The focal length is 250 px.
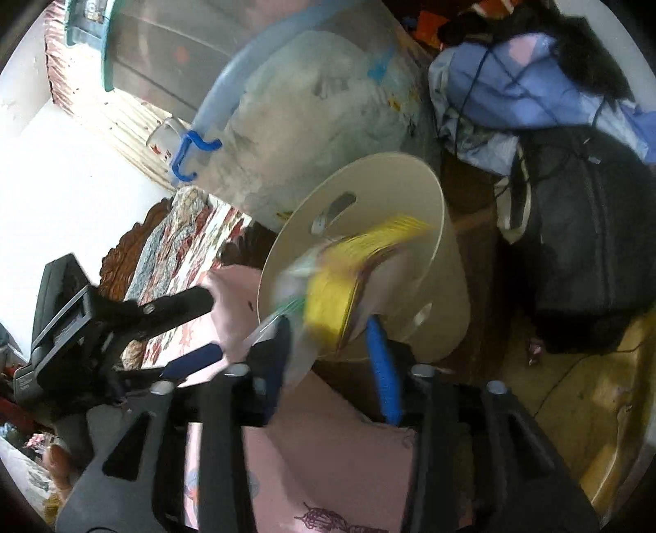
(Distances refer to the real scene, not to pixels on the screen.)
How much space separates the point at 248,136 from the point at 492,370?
0.45 meters

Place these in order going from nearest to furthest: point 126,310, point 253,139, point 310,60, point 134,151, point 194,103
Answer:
point 126,310 → point 310,60 → point 253,139 → point 194,103 → point 134,151

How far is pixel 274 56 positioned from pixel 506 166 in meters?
0.41

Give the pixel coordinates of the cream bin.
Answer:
(369, 230)

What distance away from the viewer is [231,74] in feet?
0.64

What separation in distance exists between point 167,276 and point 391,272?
159.9 centimetres

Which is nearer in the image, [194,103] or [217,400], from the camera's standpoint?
[217,400]

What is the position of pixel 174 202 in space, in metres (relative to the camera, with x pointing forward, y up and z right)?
(2.045, 0.582, -1.458)

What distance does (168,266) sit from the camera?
1.37m

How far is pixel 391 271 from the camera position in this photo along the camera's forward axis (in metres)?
0.14

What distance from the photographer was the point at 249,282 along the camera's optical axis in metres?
0.55

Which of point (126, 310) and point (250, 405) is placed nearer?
point (250, 405)

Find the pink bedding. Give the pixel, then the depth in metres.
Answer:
(328, 451), 0.154 metres

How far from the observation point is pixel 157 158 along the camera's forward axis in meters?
1.63

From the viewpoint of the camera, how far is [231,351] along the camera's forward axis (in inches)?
9.55

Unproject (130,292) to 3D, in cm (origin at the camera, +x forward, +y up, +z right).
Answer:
(167.2, -25.3, -169.2)

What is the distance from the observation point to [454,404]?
6.2cm

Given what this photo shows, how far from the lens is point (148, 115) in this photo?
1.14 meters

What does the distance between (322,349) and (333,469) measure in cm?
9.6
